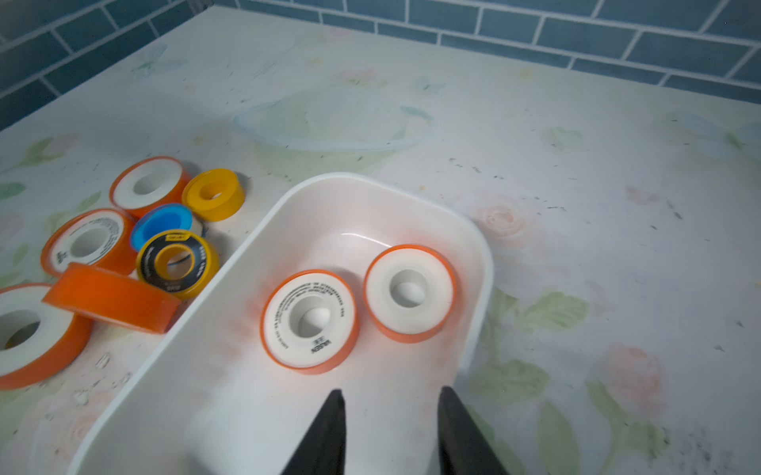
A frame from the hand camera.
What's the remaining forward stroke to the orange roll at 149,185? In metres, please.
0.235 metres

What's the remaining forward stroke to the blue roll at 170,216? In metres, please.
0.189 metres

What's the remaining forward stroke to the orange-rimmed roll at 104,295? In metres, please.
0.081 metres

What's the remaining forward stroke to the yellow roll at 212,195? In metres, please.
0.232 metres

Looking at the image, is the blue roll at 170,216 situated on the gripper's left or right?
left

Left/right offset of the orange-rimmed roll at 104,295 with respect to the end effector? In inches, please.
left 7.4 inches

